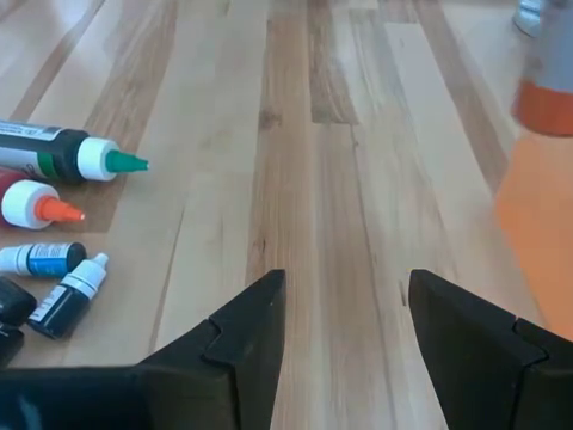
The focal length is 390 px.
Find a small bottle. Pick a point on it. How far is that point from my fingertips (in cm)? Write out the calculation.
Where the fingertips would meet: pixel (349, 284), depth ≈ 10.9 cm
Small bottle: pixel (62, 309), depth ≈ 19.3 cm
Ahead = object depth − fingertip depth = 19.3 − 10.9 = 8.4 cm
Right of the fingertips ≈ -13.5 cm
Down from the fingertips ≈ 2.7 cm
Total distance = √(ahead² + right² + down²) = √(8.4² + (-13.5)² + 2.7²) = 16.1 cm
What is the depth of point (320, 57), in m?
0.39
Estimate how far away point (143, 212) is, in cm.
25.2
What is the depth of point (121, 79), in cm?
33.7
